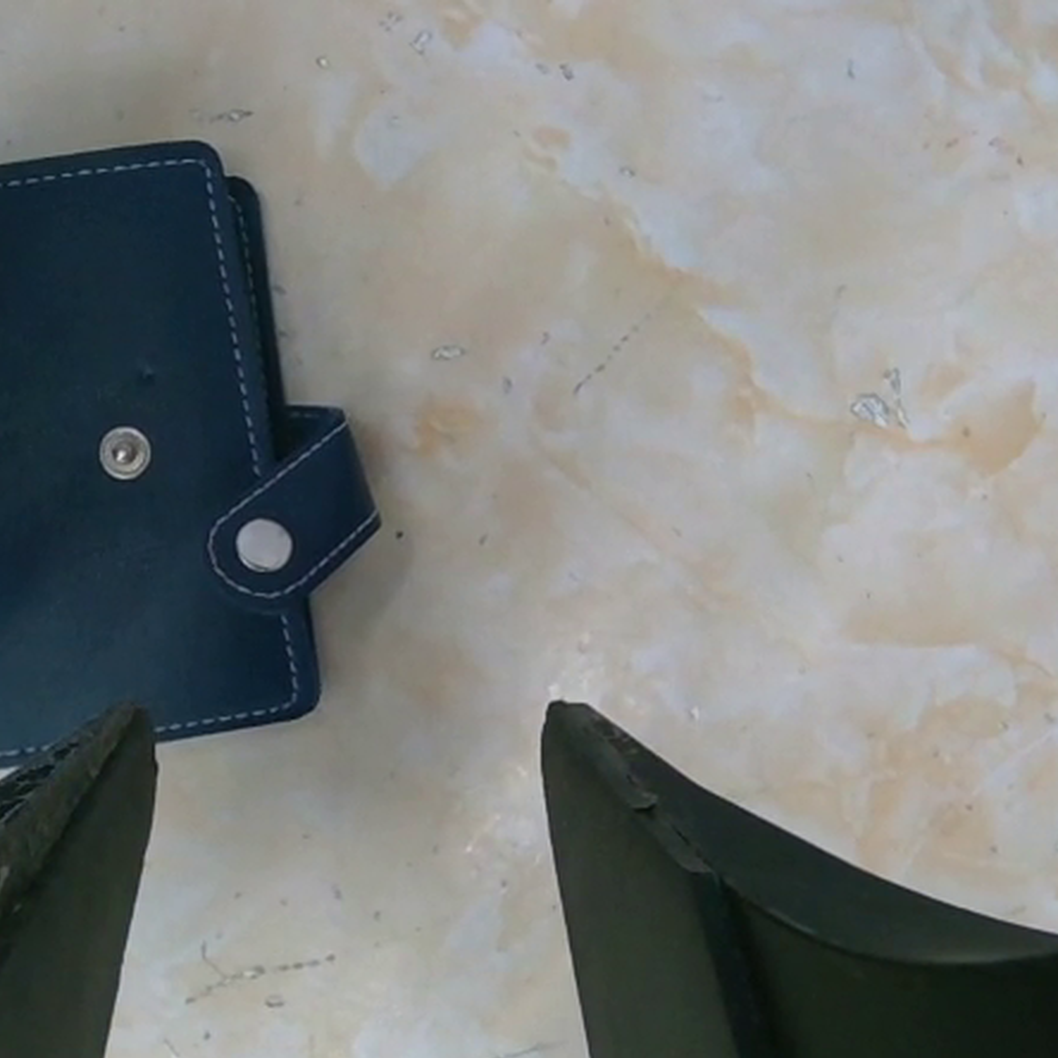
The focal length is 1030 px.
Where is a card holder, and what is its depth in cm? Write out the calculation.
Pixel: (129, 542)
Edge pixels: (67, 157), (174, 738)
Apparent span = √((174 − 67)² + (738 − 157)²) = 591 px
Real span ≈ 10.3 cm
Distance = focal length × real span ÷ apparent span = 1030 × 10.3 ÷ 591 = 18.0 cm
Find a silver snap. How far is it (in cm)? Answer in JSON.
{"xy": [122, 451], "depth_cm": 18.1}
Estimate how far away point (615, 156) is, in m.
0.199
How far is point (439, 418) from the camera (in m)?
0.204
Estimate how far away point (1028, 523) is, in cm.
21.0
